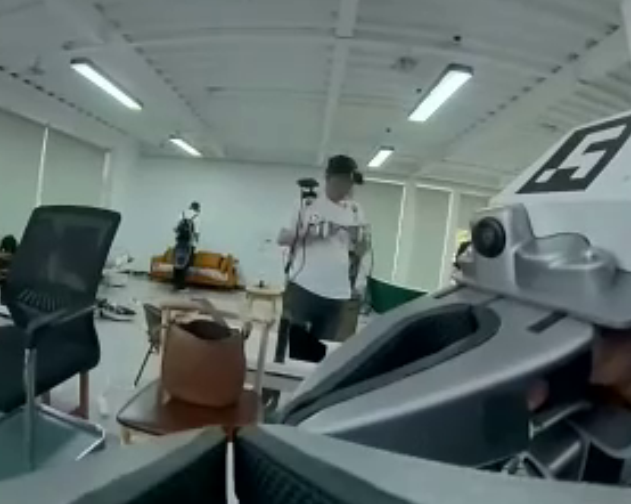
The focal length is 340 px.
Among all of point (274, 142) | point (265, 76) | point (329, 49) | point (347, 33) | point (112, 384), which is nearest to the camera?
point (112, 384)

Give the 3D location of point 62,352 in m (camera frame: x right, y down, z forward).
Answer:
(-0.844, 0.352, 0.937)

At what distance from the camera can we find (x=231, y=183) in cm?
499.9

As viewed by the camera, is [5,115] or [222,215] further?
[222,215]

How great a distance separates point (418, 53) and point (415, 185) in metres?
2.682

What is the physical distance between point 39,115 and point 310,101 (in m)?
3.693

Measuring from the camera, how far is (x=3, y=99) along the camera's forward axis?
2.886m

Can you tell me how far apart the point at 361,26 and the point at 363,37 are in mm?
90

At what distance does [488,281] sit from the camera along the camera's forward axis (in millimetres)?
159

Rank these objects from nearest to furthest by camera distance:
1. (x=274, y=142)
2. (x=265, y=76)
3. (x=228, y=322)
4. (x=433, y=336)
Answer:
(x=433, y=336), (x=228, y=322), (x=265, y=76), (x=274, y=142)

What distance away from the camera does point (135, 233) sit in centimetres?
490.3

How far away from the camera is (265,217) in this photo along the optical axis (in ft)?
16.432

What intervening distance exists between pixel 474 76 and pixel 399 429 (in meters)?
3.714

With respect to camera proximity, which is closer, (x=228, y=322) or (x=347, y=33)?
(x=228, y=322)

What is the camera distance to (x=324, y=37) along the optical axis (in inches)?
97.88

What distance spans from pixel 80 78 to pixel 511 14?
4.313 m

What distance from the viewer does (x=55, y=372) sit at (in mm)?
843

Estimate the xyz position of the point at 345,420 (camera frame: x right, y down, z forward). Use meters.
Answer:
(0.011, 0.054, 0.107)

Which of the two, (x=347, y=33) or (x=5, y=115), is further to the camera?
(x=5, y=115)

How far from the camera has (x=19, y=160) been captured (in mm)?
3366

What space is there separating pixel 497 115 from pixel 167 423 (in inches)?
173.44

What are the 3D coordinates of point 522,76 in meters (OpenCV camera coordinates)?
(1.936, -1.548, 2.870)

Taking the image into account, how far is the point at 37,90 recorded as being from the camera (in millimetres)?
3413
